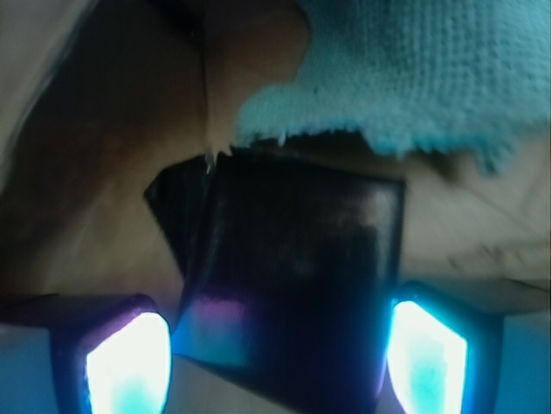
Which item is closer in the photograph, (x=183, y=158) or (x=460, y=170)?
(x=460, y=170)

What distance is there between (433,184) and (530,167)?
2.3 centimetres

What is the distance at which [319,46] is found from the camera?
0.076m

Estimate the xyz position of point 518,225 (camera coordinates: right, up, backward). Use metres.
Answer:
(0.062, -0.003, -0.063)

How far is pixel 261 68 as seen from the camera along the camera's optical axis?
0.281ft

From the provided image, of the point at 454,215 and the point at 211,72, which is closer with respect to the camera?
the point at 454,215

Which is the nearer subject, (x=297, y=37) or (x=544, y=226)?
(x=544, y=226)

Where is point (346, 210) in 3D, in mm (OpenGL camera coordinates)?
(23, 0, -77)

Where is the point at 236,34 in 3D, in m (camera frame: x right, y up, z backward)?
(-0.008, 0.056, -0.089)

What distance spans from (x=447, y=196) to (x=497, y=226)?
14 millimetres

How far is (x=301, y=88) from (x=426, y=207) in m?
0.046

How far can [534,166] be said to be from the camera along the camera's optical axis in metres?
0.063

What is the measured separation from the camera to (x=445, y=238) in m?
0.068

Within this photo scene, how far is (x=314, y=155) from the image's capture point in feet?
0.263

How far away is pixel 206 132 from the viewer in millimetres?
91

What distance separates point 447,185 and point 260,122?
53mm

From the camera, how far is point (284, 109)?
0.081m

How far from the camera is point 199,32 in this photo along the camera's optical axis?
92 mm

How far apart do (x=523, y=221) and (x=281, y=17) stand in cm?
8.6

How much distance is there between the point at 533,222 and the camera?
0.204 ft
